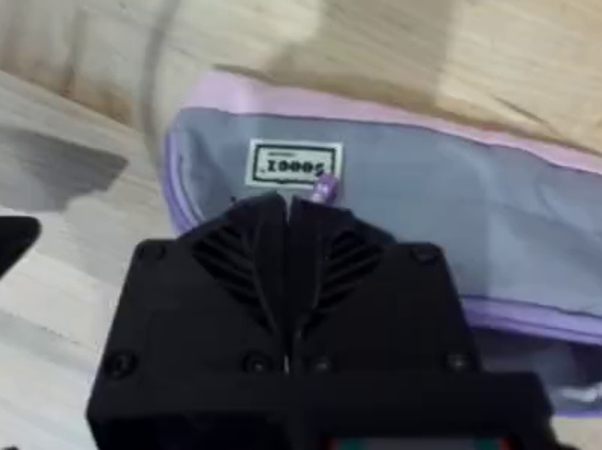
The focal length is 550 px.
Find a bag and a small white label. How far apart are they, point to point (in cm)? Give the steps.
Bag: pixel (577, 277), depth: about 21.1 cm
Small white label: pixel (288, 163), depth: about 23.1 cm
Difference across the image: about 11.8 cm
Depth difference = 23.1 - 21.1 = 2.0 cm
Straight-line distance = sqrt(difference across the image^2 + depth difference^2) = sqrt(11.8^2 + 2.0^2) = 12.0 cm
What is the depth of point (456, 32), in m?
0.258
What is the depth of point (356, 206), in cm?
22.5
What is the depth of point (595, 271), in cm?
20.8
